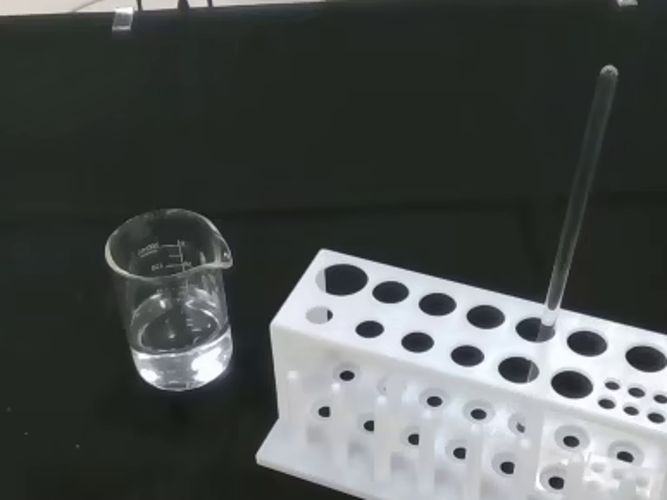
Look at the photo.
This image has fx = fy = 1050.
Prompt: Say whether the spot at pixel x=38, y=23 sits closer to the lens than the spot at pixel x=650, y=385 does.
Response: No

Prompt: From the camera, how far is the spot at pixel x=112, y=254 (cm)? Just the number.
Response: 63.1

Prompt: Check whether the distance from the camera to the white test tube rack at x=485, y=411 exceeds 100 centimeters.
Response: No

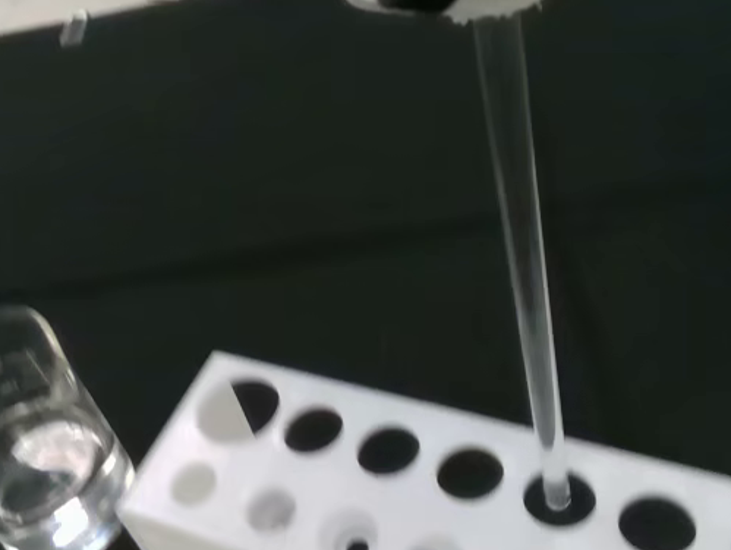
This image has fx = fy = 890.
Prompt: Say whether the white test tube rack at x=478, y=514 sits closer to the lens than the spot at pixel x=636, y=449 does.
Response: Yes

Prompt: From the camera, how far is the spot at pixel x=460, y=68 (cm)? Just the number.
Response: 61.6

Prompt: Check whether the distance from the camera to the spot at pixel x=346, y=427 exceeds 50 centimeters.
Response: No

